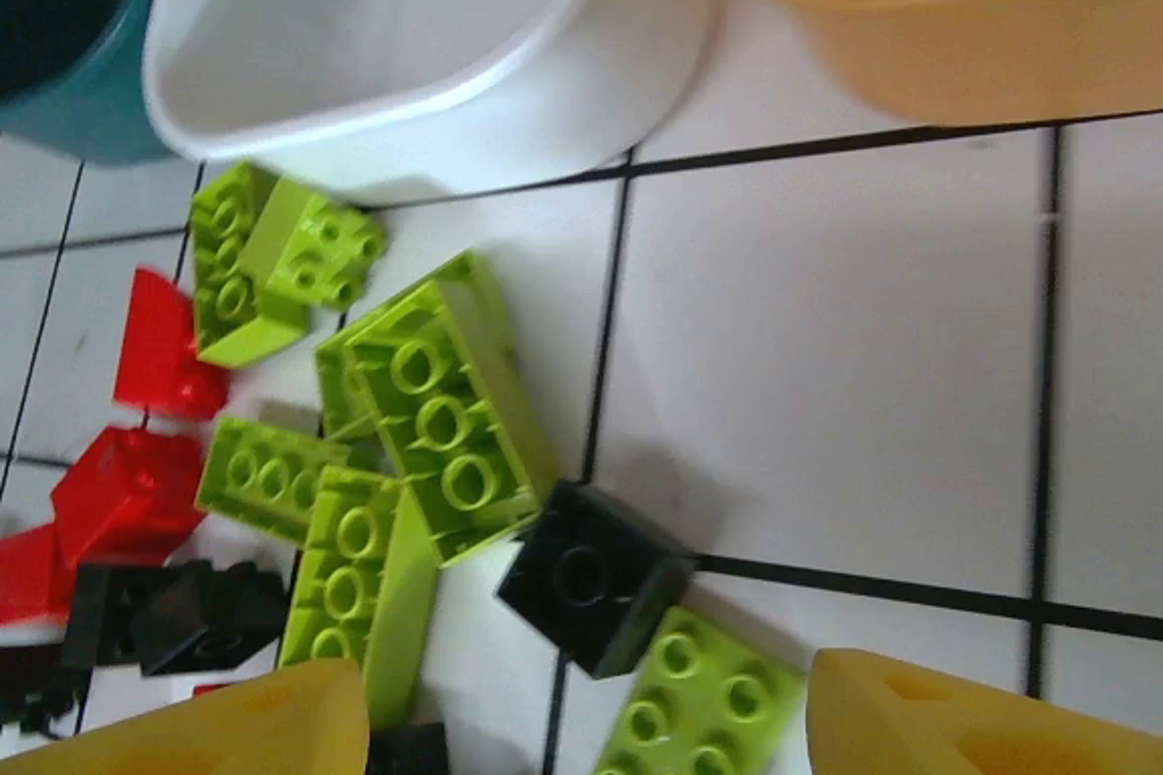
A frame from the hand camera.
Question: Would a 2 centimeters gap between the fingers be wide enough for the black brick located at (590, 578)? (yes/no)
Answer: No.

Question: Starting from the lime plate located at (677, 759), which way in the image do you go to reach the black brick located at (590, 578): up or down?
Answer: Up.

